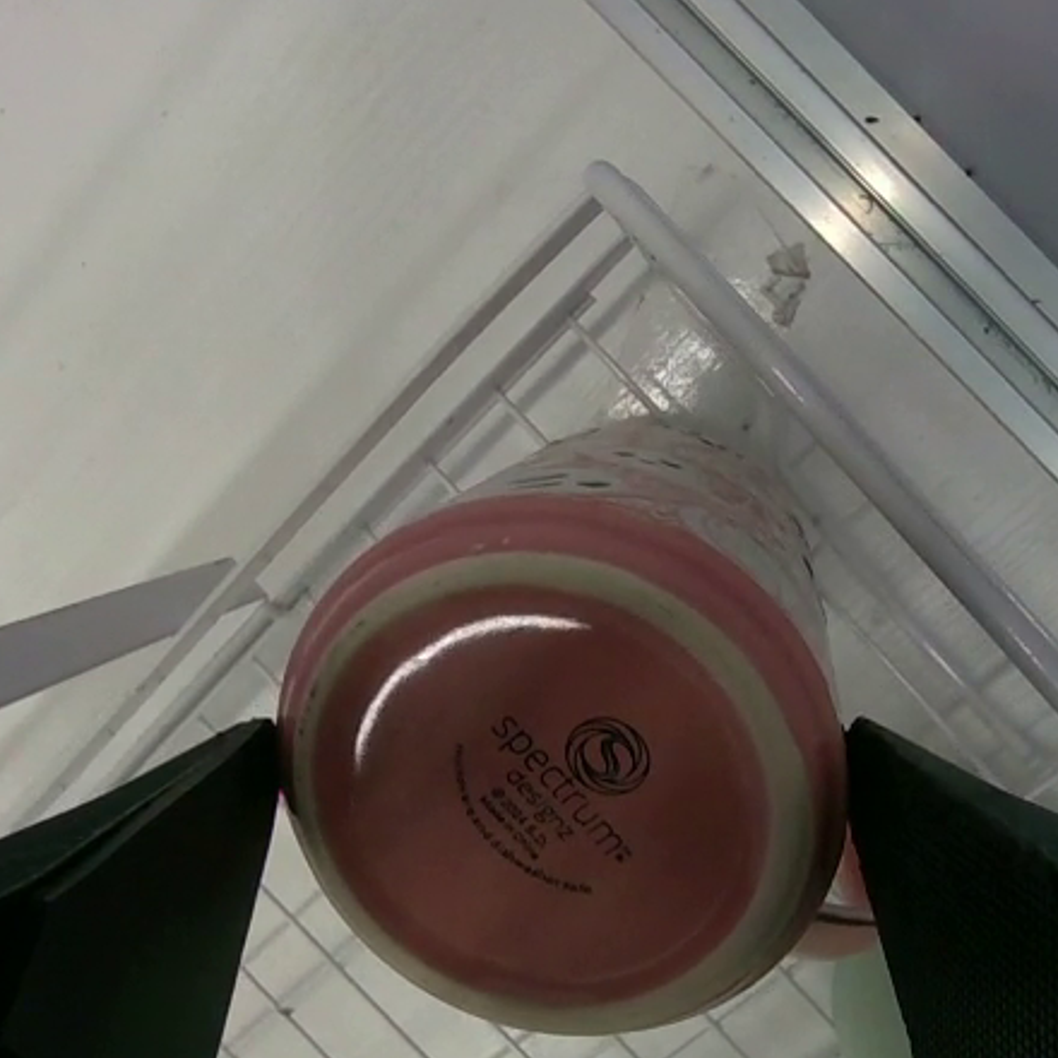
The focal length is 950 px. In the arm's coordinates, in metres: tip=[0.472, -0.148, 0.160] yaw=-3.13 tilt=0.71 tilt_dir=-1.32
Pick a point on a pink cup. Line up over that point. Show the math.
Pink cup: at (568, 715)
Spot straight below the gripper: (553, 698)
Error right in the image ≈ 0.008 m
Error up in the image ≈ 0.006 m
Image right, in the arm's axes = (cos(yaw), sin(yaw)) = (cos(-3.13), sin(-3.13)) = (-1.000, -0.012)
Image up, in the arm's axes = (-sin(yaw), cos(yaw)) = (0.012, -1.000)
Move = error right × image right + error up × image up = 0.008 × (-1.000, -0.012) + 0.006 × (0.012, -1.000) = (-0.008, -0.006) m
Goal = tip + move = (0.472, -0.148) + (-0.008, -0.006) = (0.464, -0.154) m
Distance to move = √((-0.008)² + (-0.006)²) = 0.010 m
Lined up already (within 0.02 m)? 0.010 < 0.02, so yes
